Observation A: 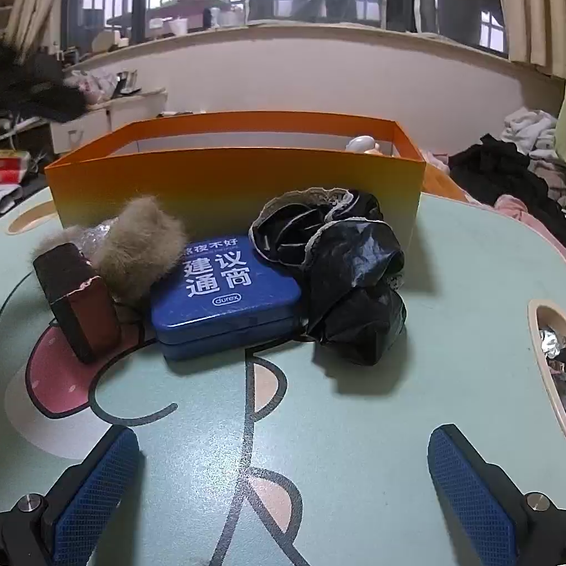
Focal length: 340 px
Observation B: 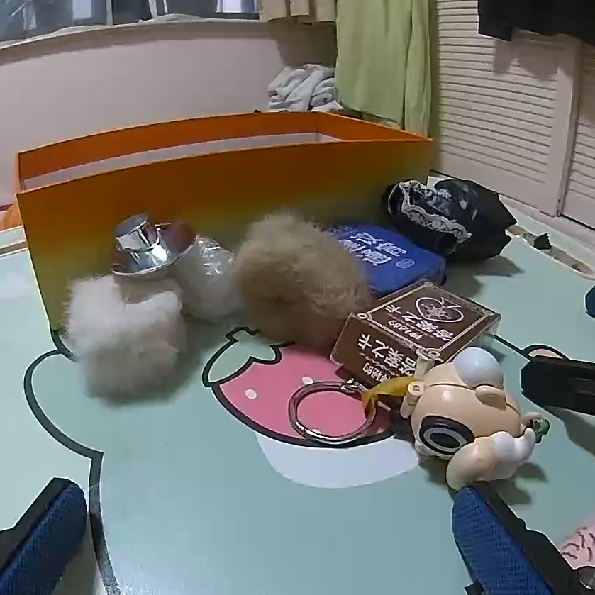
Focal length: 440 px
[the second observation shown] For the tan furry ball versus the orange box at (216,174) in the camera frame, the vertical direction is down.
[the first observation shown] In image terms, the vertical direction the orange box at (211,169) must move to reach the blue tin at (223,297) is down.
